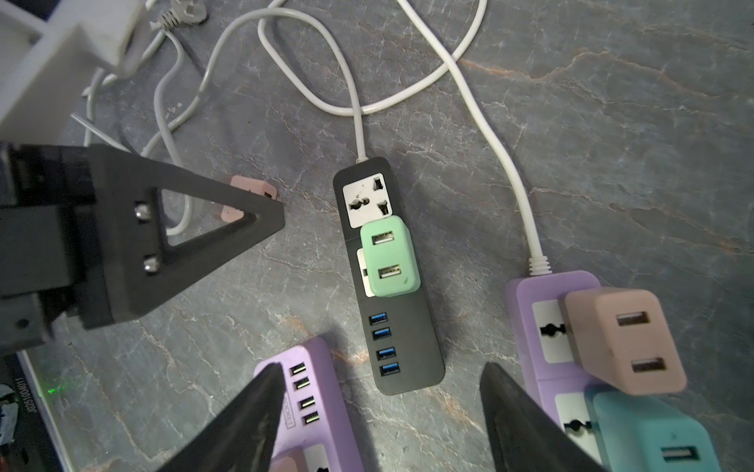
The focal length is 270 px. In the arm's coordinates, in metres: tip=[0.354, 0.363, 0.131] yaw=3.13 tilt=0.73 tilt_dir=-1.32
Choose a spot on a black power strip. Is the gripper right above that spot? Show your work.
Black power strip: at (403, 347)
Going straight down, the gripper lands at: (407, 338)
Error right in the picture: about -0.003 m
Error up in the picture: about -0.005 m
Picture right, in the arm's axes = (cos(yaw), sin(yaw)) = (cos(3.13), sin(3.13)) = (-1.000, 0.012)
Picture up, in the arm's axes = (-sin(yaw), cos(yaw)) = (-0.012, -1.000)
Move = error right * picture right + error up * picture up = -0.003 * (-1.000, 0.012) + (-0.005) * (-0.012, -1.000) = (0.003, 0.005) m
New position = tip + move = (0.354, 0.363) + (0.003, 0.005) = (0.357, 0.368) m
Length of the move = sqrt(0.003^2 + 0.005^2) = 0.006 m
Lined up (within 0.02 m)? 0.006 < 0.02, so yes
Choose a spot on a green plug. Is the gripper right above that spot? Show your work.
Green plug: at (390, 258)
Going straight down, the gripper lands at: (407, 338)
Error right in the picture: about -0.004 m
Error up in the picture: about 0.046 m
Picture right, in the arm's axes = (cos(yaw), sin(yaw)) = (cos(3.13), sin(3.13)) = (-1.000, 0.012)
Picture up, in the arm's axes = (-sin(yaw), cos(yaw)) = (-0.012, -1.000)
Move = error right * picture right + error up * picture up = -0.004 * (-1.000, 0.012) + 0.046 * (-0.012, -1.000) = (0.003, -0.046) m
New position = tip + move = (0.354, 0.363) + (0.003, -0.046) = (0.357, 0.317) m
Length of the move = sqrt(0.003^2 + (-0.046)^2) = 0.046 m
Lined up (within 0.02 m)? 0.046 >= 0.02, so no
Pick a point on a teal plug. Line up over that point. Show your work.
Teal plug: at (653, 433)
Going straight down, the gripper lands at: (407, 338)
Error right in the picture: about 0.106 m
Error up in the picture: about -0.026 m
Picture right, in the arm's axes = (cos(yaw), sin(yaw)) = (cos(3.13), sin(3.13)) = (-1.000, 0.012)
Picture up, in the arm's axes = (-sin(yaw), cos(yaw)) = (-0.012, -1.000)
Move = error right * picture right + error up * picture up = 0.106 * (-1.000, 0.012) + (-0.026) * (-0.012, -1.000) = (-0.106, 0.027) m
New position = tip + move = (0.354, 0.363) + (-0.106, 0.027) = (0.248, 0.390) m
Length of the move = sqrt((-0.106)^2 + 0.027^2) = 0.109 m
Lined up before moving (within 0.02 m)? 0.109 >= 0.02, so no
